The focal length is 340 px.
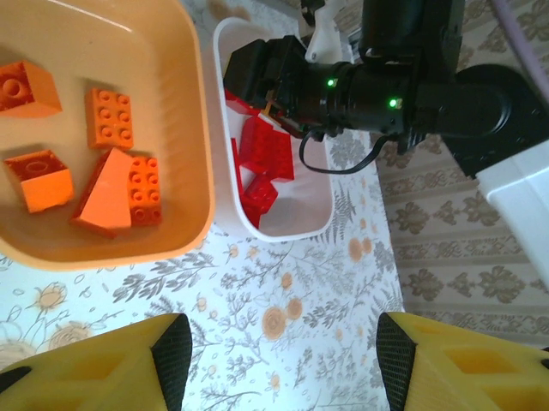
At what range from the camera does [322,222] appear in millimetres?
414

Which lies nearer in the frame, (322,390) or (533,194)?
(533,194)

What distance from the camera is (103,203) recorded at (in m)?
0.258

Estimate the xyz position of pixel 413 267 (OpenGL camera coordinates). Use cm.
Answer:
(28.9, -13.0, -70.4)

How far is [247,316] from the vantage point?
38.2 cm

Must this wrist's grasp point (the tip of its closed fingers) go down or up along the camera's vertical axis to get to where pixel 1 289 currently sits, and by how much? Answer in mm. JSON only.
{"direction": "down", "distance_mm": 25}

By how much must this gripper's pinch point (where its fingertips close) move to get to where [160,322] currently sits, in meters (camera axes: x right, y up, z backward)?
(-0.031, 0.005, 0.011)

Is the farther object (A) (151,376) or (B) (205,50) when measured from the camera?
(B) (205,50)

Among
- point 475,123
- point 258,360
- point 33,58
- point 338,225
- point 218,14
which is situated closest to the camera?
point 475,123

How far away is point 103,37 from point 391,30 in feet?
0.843

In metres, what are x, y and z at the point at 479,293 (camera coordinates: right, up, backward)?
(0.377, -0.162, -0.616)

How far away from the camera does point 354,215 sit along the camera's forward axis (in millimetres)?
581

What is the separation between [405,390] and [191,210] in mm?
255

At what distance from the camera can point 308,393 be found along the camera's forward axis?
0.430m

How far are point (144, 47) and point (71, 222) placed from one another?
0.188 metres

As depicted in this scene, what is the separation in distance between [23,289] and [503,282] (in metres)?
0.685

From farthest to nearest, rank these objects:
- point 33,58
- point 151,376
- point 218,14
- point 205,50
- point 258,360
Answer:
point 218,14 → point 258,360 → point 205,50 → point 33,58 → point 151,376

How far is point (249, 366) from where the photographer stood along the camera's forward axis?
0.372m

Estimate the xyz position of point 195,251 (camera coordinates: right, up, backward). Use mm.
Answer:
(-86, -47, -348)

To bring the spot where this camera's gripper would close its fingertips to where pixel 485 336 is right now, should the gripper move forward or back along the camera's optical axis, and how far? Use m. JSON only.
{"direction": "back", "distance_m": 0.022}

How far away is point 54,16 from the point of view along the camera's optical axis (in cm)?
28.1

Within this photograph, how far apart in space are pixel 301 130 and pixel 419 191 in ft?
1.439

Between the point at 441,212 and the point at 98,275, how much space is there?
1.984ft

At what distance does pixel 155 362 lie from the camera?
0.070 meters

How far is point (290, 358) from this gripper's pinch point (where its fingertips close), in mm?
360

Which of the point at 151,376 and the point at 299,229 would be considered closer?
the point at 151,376

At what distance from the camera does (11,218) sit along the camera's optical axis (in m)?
0.238
